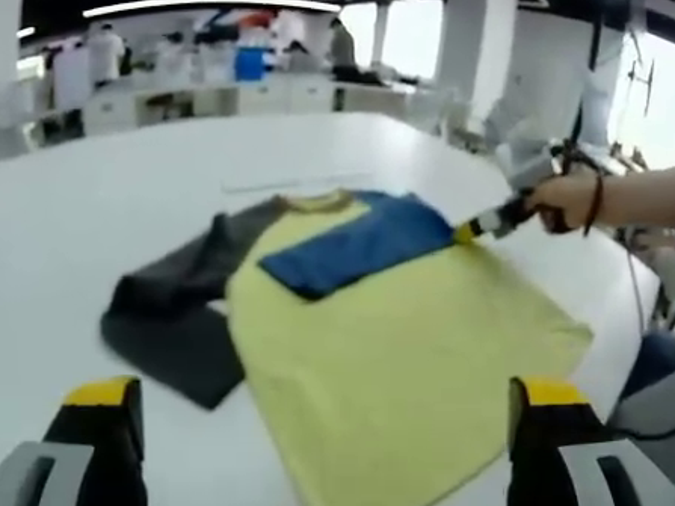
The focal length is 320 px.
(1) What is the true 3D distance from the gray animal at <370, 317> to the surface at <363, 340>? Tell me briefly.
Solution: I don't see any gray animal in this image.
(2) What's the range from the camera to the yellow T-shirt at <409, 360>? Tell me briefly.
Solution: Roughly 272 millimeters from the viewpoint.
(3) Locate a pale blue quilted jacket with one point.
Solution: There isn't a pale blue quilted jacket in this view.
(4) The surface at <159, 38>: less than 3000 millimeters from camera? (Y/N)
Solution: N
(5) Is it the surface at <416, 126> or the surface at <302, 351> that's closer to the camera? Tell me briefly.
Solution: The surface at <302, 351> is closest.
